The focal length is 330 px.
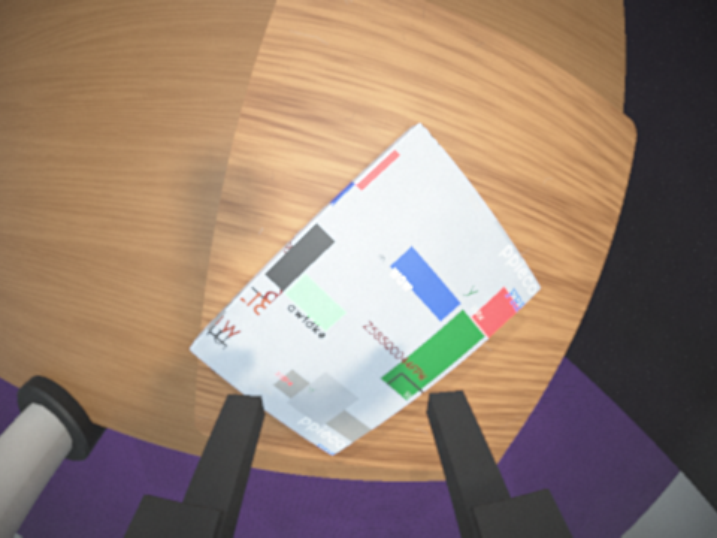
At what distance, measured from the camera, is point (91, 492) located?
120.6 cm

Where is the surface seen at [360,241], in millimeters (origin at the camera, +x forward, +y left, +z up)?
(162, -1, 13)

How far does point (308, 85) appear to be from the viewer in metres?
0.154

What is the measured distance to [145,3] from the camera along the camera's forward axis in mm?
124

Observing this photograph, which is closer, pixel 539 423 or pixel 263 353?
pixel 263 353

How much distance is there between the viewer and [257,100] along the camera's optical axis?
6.02 inches

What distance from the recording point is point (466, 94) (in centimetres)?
16.2

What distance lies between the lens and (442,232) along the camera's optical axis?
0.165 meters

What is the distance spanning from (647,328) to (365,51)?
1.904ft

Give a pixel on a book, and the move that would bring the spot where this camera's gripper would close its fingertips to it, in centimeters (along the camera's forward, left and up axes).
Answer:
(371, 298), offset (5.0, -1.1, 3.7)

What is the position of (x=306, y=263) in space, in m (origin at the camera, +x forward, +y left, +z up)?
(0.163, 0.025, 0.003)

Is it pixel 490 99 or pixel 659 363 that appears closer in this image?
pixel 490 99

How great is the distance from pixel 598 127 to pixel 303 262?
0.214 meters

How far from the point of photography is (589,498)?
1671 mm

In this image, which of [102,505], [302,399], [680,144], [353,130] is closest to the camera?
[353,130]

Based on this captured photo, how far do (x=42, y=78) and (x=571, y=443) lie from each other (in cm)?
211.5

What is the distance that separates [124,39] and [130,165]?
0.266 ft

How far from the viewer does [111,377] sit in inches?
7.52
